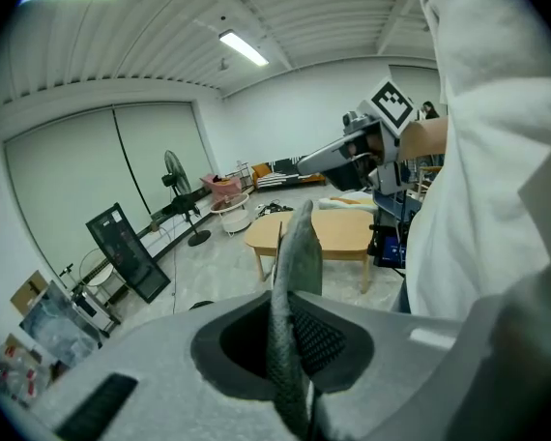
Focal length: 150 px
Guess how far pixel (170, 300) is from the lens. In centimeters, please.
124.3 cm.
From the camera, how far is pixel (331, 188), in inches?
115.9 in.
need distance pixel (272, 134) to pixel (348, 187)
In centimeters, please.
380.2 cm.
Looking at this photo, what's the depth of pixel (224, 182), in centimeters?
287.6 cm.
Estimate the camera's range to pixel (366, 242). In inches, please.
29.7 in.
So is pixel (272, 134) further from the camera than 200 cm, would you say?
Yep.
